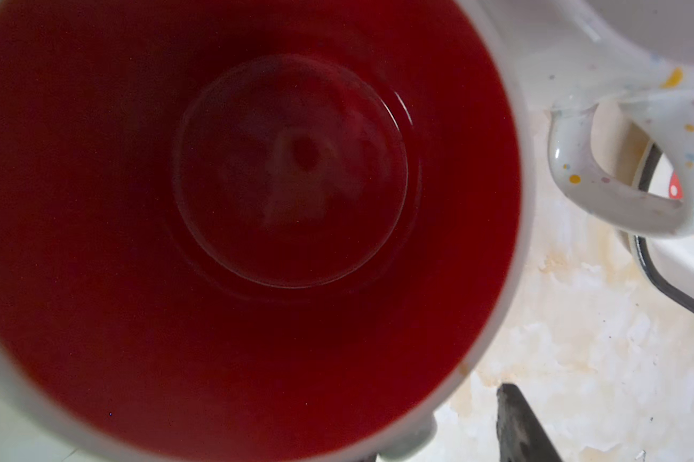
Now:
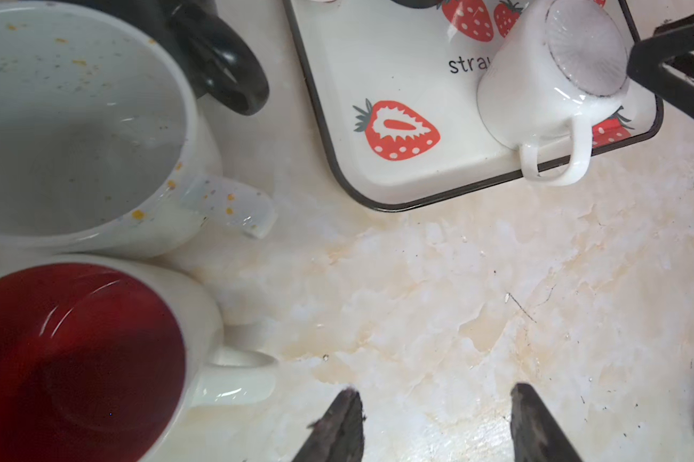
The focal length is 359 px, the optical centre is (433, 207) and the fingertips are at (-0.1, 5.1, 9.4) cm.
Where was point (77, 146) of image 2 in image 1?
out of view
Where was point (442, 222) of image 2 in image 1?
[654, 323]
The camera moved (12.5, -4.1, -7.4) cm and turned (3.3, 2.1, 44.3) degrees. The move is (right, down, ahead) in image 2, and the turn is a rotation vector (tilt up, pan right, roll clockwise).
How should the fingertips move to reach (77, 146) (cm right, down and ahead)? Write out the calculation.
Match in image 1: out of view, so can't triangulate
Depth ≈ 19.8 cm
Right of the camera ≈ -19.8 cm
Down from the camera ≈ -3.1 cm
From the fingertips = (right, down, depth) − fingertips = (-19.8, -3.1, 19.8) − (-0.1, 5.1, 9.4) = (-19.7, -8.2, 10.4) cm
If I closed now, would that point be between the fingertips? no
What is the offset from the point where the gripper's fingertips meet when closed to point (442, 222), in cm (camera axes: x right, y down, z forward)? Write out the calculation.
Match in image 1: (654, 323)
Lens distortion: small
Without the rotation = (654, 323) rotated by (-3.3, -2.1, -44.3) degrees = (664, 160)
Parallax in x = 664 − 442 = 222 px
Pixels from centre = 664 − 433 = 231 px
Depth = (focal length × move right − pixels from centre × move ahead) ÷ parallax = (359 × 12.5 − 231 × (-7.4)) ÷ 222 = (4487.5 − (-1709.4)) ÷ 222 = 6196.9 ÷ 222 = 27.9 cm
Right of the camera = (x − centre x) × depth ÷ focal length = (442 − 433) × 27.9 ÷ 359 = 0.7 cm
Down from the camera = (y − centre y) × depth ÷ focal length = (222 − 207) × 27.9 ÷ 359 = 1.2 cm
From the fingertips = (right, down, depth) − fingertips = (0.7, 1.2, 27.9) − (-0.1, 5.1, 9.4) = (0.8, -3.9, 18.5) cm
If I closed now, would that point be between the fingertips? no
